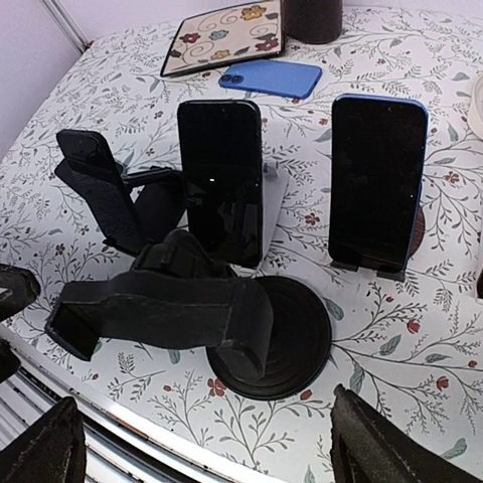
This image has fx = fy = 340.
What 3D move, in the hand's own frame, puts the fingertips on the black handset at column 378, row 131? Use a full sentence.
The fingertips will meet the black handset at column 378, row 131 after a gripper-frame move of 12.4 cm right, 6.6 cm up and 16.1 cm forward.
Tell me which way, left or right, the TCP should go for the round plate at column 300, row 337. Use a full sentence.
In the photo, the round plate at column 300, row 337 is found to the right of the gripper.
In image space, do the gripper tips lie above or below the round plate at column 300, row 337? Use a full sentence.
The gripper tips appear below the round plate at column 300, row 337 in the shot.
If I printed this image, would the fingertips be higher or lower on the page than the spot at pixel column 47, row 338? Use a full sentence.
The fingertips are lower in the image.
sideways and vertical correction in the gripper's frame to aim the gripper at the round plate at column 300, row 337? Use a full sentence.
It's 8.2 cm right and 10.3 cm down in the gripper's frame.
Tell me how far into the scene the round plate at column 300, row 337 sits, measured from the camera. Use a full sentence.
The distance from the camera to the round plate at column 300, row 337 comes out to 27.2 cm.
